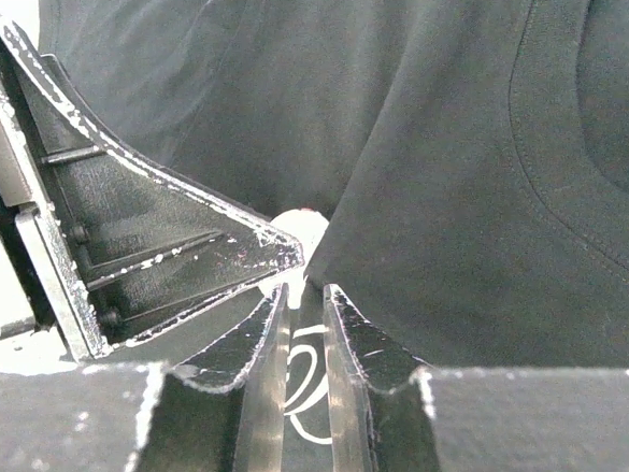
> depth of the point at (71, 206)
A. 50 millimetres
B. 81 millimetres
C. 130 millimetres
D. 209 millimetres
C. 130 millimetres
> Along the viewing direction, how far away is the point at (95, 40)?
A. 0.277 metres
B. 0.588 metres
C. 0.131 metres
A. 0.277 metres
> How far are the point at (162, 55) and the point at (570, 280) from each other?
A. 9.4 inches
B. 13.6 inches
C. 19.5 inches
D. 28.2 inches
A. 9.4 inches
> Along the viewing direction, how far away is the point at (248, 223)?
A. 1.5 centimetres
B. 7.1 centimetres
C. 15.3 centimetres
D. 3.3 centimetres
C. 15.3 centimetres
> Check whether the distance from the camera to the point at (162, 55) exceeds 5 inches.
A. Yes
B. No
A. Yes
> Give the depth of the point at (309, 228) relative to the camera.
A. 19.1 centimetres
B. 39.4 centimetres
A. 19.1 centimetres
